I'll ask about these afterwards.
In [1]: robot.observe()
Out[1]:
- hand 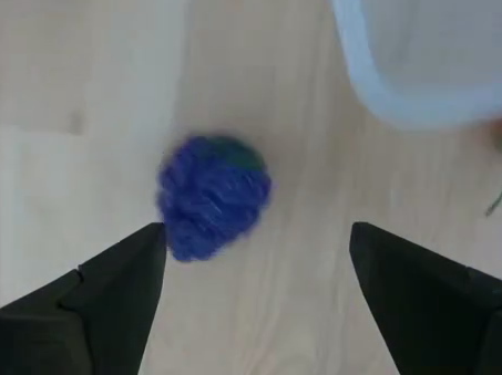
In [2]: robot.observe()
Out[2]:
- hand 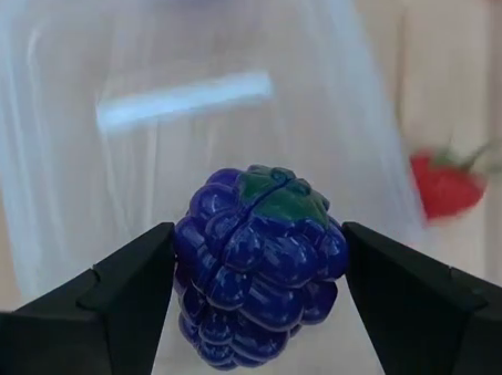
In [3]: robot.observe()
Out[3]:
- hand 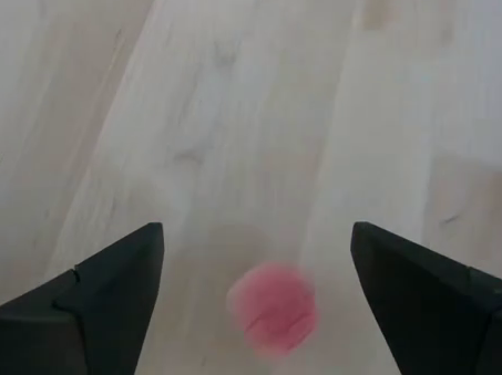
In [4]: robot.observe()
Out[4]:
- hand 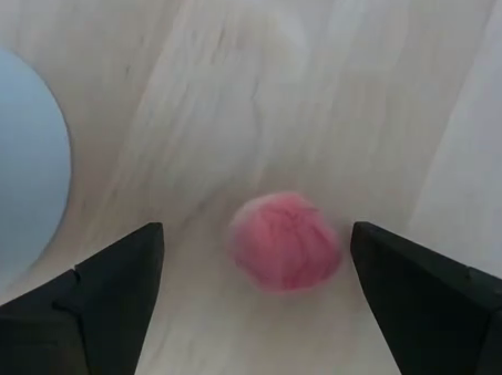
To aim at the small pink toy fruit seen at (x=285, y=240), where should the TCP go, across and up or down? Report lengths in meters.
Right by 0.007m, up by 0.000m
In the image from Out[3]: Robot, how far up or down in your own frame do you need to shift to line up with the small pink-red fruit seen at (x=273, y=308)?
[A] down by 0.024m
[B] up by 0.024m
A
